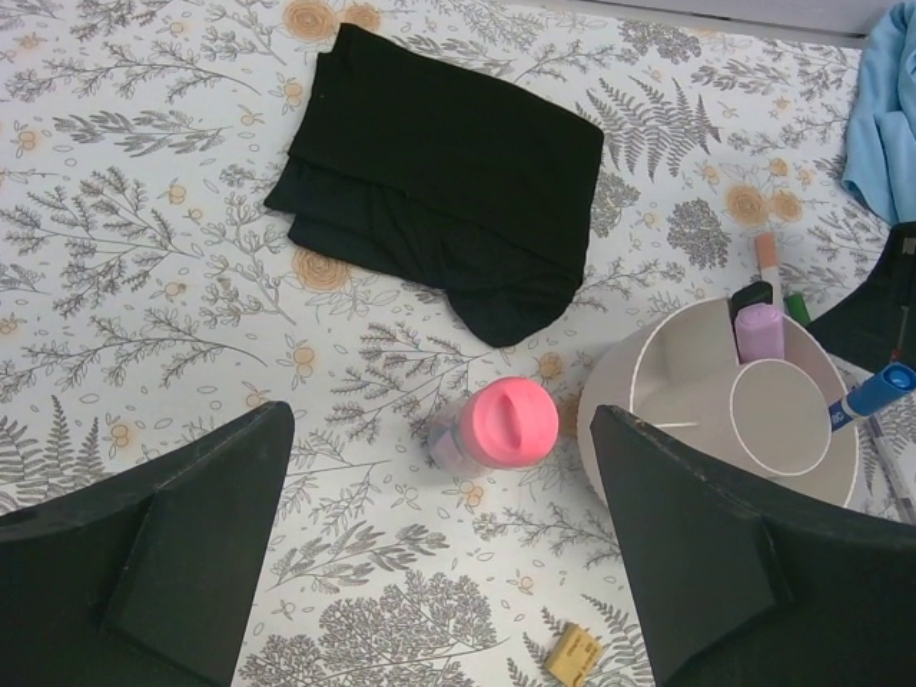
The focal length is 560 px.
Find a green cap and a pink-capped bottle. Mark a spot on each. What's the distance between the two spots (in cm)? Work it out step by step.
Green cap: pixel (799, 307), depth ≈ 45.2 cm
Pink-capped bottle: pixel (507, 425), depth ≈ 25.4 cm
Gap across the image ≈ 26.8 cm
Depth gap = 45.2 - 25.4 = 19.8 cm
Distance = √(gap across the image² + depth gap²) = √(26.8² + 19.8²) = 33.3 cm
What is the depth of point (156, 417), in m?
0.340
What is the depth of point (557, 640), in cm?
35.6
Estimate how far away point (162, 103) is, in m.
0.389
